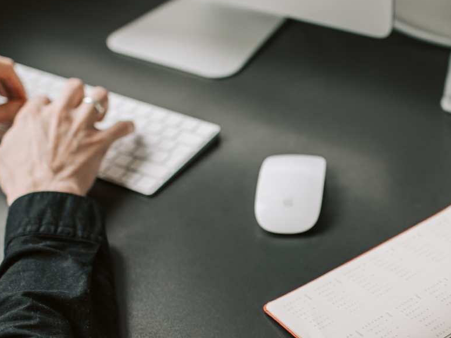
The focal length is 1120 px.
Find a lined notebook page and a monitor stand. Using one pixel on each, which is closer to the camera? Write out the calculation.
Lined notebook page: at (411, 292), depth ≈ 97.4 cm
Monitor stand: at (195, 36), depth ≈ 136.4 cm
Comparison: 97.4 < 136.4
Closer to the camera: lined notebook page
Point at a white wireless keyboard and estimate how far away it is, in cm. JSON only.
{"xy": [132, 150], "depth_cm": 117.1}
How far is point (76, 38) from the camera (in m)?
1.387
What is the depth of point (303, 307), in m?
0.975
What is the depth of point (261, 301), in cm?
100.2
